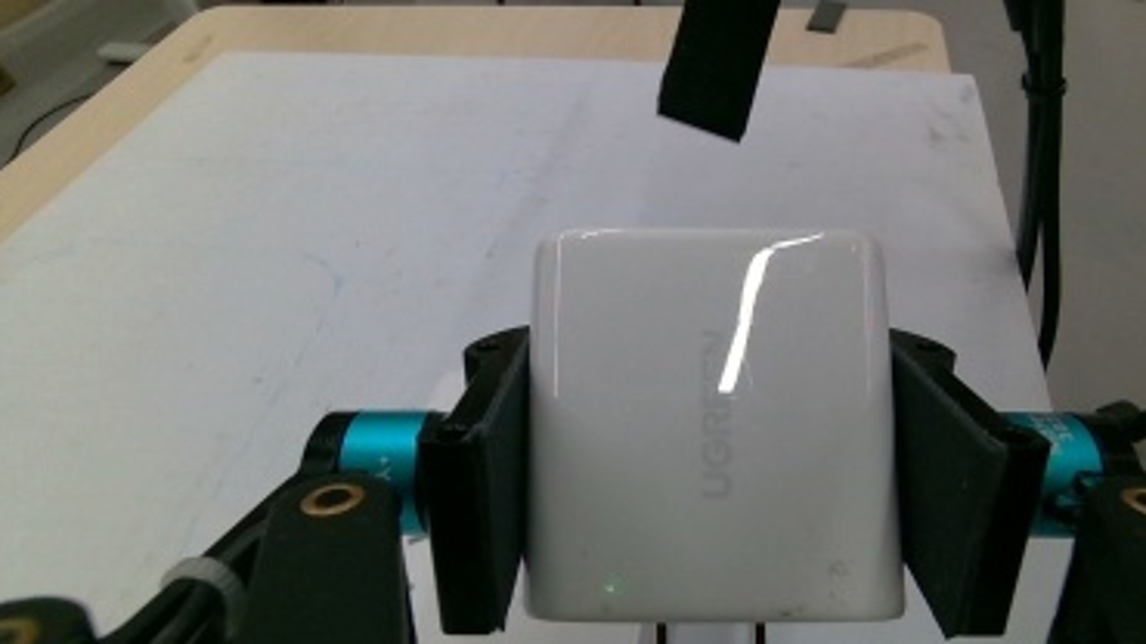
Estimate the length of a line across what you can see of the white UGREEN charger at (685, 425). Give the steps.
Actual size ≈ 4.3 cm
Edge pixels: (534, 425), (890, 425)
Size in the image = 890 − 534 = 356 px
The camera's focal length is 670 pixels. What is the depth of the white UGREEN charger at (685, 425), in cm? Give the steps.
Depth = focal length × actual size ÷ size in the image = 670 × 4.3 ÷ 356 = 8.1 cm
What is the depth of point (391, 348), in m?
0.285
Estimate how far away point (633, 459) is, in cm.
7.9
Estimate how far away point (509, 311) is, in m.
0.293
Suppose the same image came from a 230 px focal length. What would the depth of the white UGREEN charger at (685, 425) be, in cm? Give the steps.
Depth = focal length × actual size ÷ size in the image = 230 × 4.3 ÷ 356 = 2.8 cm
